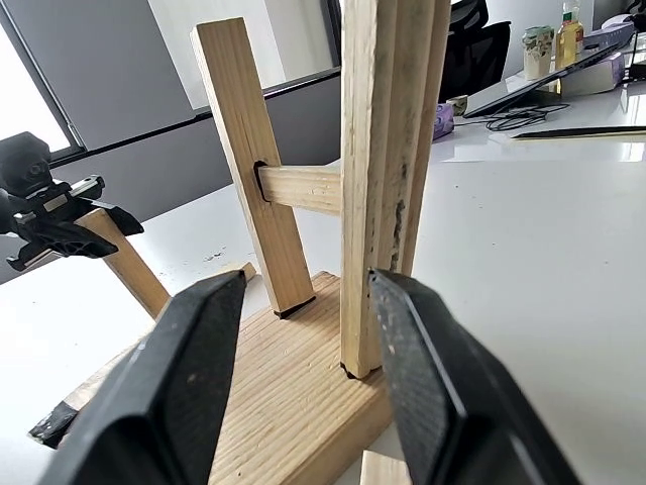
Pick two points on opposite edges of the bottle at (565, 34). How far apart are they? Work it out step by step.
Real span ~ 7.3 cm
Edges: (557, 34), (582, 34)
Apparent span = 582 - 557 = 25 px
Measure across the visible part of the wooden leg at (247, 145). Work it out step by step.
Real span ~ 20.5 cm
Edges: (215, 23), (291, 309)
Apparent span = sqrt((291 - 215)**2 + (309 - 23)**2) = 296 px
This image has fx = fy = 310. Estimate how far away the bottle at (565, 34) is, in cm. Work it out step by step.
Distance = focal length * real span / apparent span = 310 * 7.3 / 25 = 90.5 cm
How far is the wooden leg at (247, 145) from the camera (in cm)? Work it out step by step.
Distance = focal length * real span / apparent span = 310 * 20.5 / 296 = 21.5 cm
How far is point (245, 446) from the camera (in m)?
0.162
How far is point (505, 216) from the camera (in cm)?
32.7
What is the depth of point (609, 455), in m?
0.133
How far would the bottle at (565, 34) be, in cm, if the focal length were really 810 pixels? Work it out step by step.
Distance = focal length * real span / apparent span = 810 * 7.3 / 25 = 236.5 cm
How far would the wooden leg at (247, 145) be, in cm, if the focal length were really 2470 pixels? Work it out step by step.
Distance = focal length * real span / apparent span = 2470 * 20.5 / 296 = 171.1 cm
